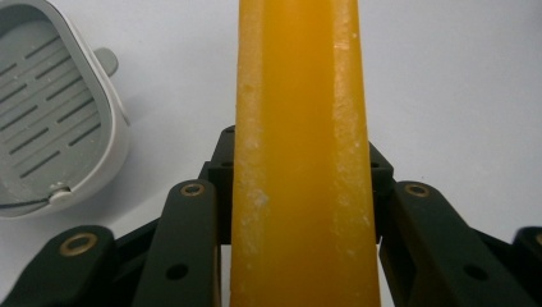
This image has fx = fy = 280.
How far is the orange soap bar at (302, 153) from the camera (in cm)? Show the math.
Actual size ≈ 3.6 cm
Opposite edges: (234, 153), (368, 153)
Size in pixels = 368 - 234 = 134 px
Depth = focal length * actual size / size in pixels = 280 * 3.6 / 134 = 7.5 cm
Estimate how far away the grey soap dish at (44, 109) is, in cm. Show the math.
Actual size ≈ 10.8 cm
Opposite edges: (65, 17), (65, 209)
Size in pixels = 209 - 17 = 192 px
Depth = focal length * actual size / size in pixels = 280 * 10.8 / 192 = 15.8 cm
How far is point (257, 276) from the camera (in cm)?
6.7
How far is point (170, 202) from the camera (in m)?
0.072
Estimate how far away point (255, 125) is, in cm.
7.5
